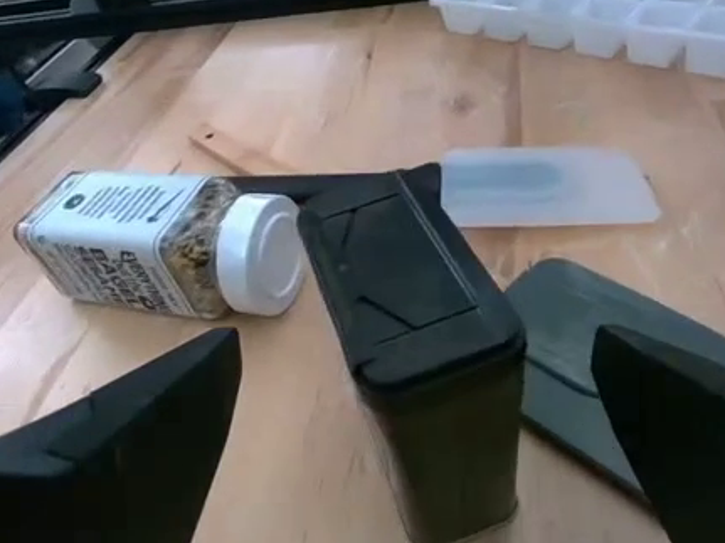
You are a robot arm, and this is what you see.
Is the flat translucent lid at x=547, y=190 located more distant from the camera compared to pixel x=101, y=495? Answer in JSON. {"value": true}
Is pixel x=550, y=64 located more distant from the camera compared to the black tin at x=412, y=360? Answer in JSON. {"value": true}
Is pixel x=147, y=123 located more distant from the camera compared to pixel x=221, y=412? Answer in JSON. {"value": true}
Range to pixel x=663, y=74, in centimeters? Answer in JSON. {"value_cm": 28.3}
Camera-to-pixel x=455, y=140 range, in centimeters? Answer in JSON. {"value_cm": 27.4}
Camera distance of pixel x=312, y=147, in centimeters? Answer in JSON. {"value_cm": 29.4}
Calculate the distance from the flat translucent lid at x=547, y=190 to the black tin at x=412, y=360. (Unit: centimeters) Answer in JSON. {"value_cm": 15.6}
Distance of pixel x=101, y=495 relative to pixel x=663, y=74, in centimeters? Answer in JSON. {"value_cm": 31.6}
